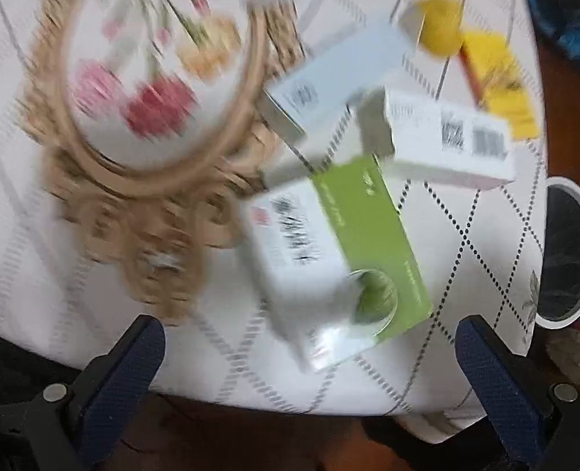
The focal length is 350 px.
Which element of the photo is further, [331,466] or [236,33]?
[331,466]

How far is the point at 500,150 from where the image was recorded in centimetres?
19.0

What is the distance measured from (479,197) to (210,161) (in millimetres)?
166

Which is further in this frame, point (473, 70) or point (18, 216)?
point (473, 70)

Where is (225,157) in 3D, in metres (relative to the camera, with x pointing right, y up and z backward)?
(-0.035, 0.041, -0.182)

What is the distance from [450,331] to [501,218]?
0.272 feet

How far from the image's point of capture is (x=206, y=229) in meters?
0.178

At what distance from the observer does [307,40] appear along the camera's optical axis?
0.624 ft

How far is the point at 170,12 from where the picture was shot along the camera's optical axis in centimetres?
17.8

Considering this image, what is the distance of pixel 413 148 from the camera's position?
0.579 ft

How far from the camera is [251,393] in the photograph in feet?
0.581

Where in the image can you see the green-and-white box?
(335, 250)

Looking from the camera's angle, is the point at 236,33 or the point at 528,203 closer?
the point at 236,33

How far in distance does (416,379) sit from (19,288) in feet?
0.792

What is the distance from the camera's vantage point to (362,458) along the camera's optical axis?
2.024ft

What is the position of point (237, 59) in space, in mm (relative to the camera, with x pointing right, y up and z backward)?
(-31, 100, -183)

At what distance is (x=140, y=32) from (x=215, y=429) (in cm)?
62.9

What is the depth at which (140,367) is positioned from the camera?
9.1 centimetres

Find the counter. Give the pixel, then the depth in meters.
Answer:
[19, 193], 0.161 meters
